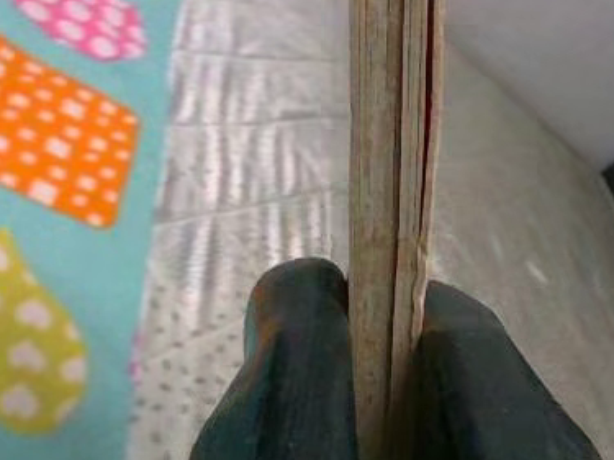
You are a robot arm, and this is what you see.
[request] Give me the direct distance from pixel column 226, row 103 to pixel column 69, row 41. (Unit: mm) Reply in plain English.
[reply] approx 167 mm
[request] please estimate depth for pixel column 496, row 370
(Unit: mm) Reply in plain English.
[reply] Close to 70 mm.
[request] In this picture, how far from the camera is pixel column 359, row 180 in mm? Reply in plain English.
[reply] About 80 mm from the camera.
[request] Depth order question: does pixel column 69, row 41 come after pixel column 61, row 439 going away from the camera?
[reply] Yes
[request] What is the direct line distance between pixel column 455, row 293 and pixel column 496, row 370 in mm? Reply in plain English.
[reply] roughly 19 mm
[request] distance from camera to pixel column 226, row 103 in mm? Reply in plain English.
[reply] It's about 682 mm away.
